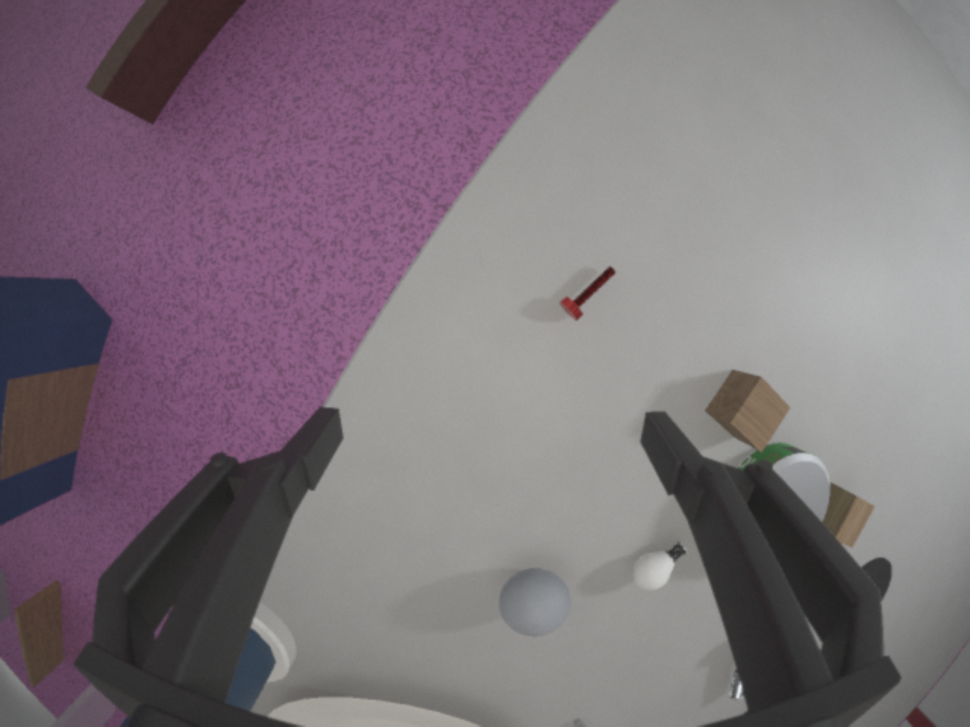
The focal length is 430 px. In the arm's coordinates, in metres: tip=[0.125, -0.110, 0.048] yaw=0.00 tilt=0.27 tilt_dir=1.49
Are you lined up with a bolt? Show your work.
Bolt: at (585, 294)
Spot straight below the gripper: (487, 372)
Offset right in the image ~ 0.054 m
Offset up in the image ~ 0.046 m
Image right, in the arm's axes = (cos(yaw), sin(yaw)) = (cos(0.00), sin(0.00)) = (1.000, 0.000)
Image up, in the arm's axes = (-sin(yaw), cos(yaw)) = (0.000, 1.000)
Move = offset right * image right + offset up * image up = 0.054 * (1.000, 0.000) + 0.046 * (0.000, 1.000) = (0.054, 0.046) m
Goal = tip + move = (0.125, -0.110) + (0.054, 0.046) = (0.179, -0.064) m
Distance to move = sqrt(0.054**2 + 0.046**2) = 0.071 m
Lined up (within 0.02 m)? 0.071 >= 0.02, so no
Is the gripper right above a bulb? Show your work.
Bulb: at (657, 567)
Spot straight below the gripper: (487, 372)
Offset right in the image ~ 0.111 m
Offset up in the image ~ -0.123 m
Image right, in the arm's axes = (cos(yaw), sin(yaw)) = (cos(0.00), sin(0.00)) = (1.000, 0.000)
Image up, in the arm's axes = (-sin(yaw), cos(yaw)) = (0.000, 1.000)
Move = offset right * image right + offset up * image up = 0.111 * (1.000, 0.000) + (-0.123) * (0.000, 1.000) = (0.111, -0.123) m
Goal = tip + move = (0.125, -0.110) + (0.111, -0.123) = (0.236, -0.233) m
Distance to move = sqrt(0.111**2 + (-0.123)**2) = 0.166 m
Lined up (within 0.02 m)? 0.166 >= 0.02, so no
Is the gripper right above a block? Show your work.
Block: at (747, 409)
Spot straight below the gripper: (487, 372)
Offset right in the image ~ 0.152 m
Offset up in the image ~ -0.016 m
Image right, in the arm's axes = (cos(yaw), sin(yaw)) = (cos(0.00), sin(0.00)) = (1.000, 0.000)
Image up, in the arm's axes = (-sin(yaw), cos(yaw)) = (0.000, 1.000)
Move = offset right * image right + offset up * image up = 0.152 * (1.000, 0.000) + (-0.016) * (0.000, 1.000) = (0.152, -0.016) m
Goal = tip + move = (0.125, -0.110) + (0.152, -0.016) = (0.277, -0.126) m
Distance to move = sqrt(0.152**2 + (-0.016)**2) = 0.153 m
Lined up (within 0.02 m)? 0.153 >= 0.02, so no
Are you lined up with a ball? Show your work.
Ball: at (534, 602)
Spot straight below the gripper: (487, 372)
Offset right in the image ~ 0.029 m
Offset up in the image ~ -0.130 m
Image right, in the arm's axes = (cos(yaw), sin(yaw)) = (cos(0.00), sin(0.00)) = (1.000, 0.000)
Image up, in the arm's axes = (-sin(yaw), cos(yaw)) = (0.000, 1.000)
Move = offset right * image right + offset up * image up = 0.029 * (1.000, 0.000) + (-0.130) * (0.000, 1.000) = (0.029, -0.130) m
Goal = tip + move = (0.125, -0.110) + (0.029, -0.130) = (0.154, -0.240) m
Distance to move = sqrt(0.029**2 + (-0.130)**2) = 0.133 m
Lined up (within 0.02 m)? 0.133 >= 0.02, so no
